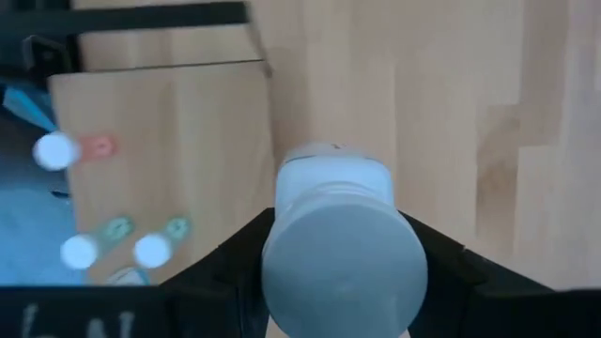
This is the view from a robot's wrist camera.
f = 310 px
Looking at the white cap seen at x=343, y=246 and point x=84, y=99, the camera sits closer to the white cap seen at x=343, y=246.
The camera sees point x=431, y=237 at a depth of 7.8cm.
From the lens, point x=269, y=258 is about 6.8cm away.
